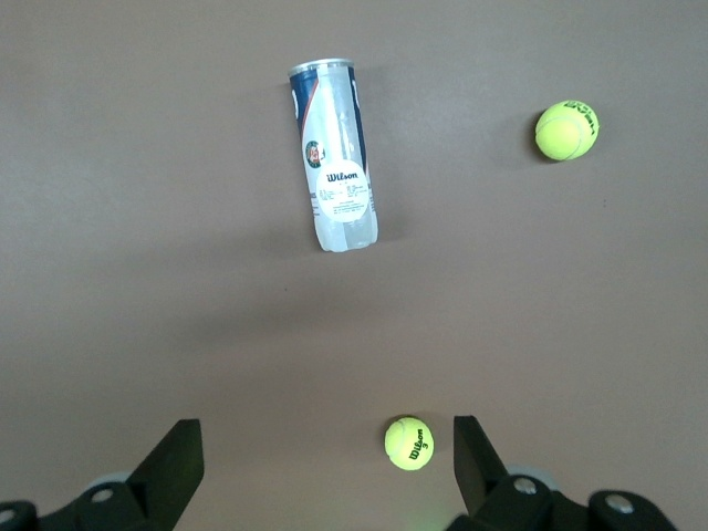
From end to end, how long is the tennis can? At its longest, the tennis can measures roughly 20.8 centimeters.
What gripper opening do I need for the tennis can? A grasp on the tennis can requires a jaw opening of about 7.2 centimeters.
I want to know how far the tennis can is from the camera. From the lens, the tennis can is about 47.4 centimeters away.
